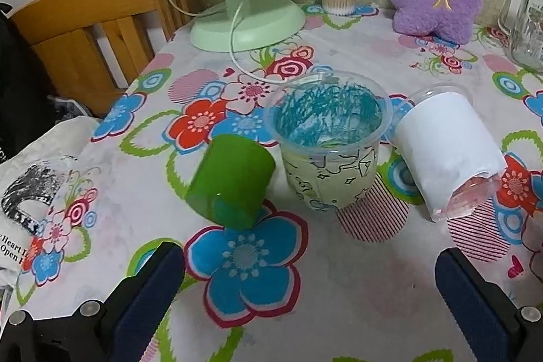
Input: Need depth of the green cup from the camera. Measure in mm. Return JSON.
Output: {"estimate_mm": 178}
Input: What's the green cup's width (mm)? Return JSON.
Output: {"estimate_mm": 48}
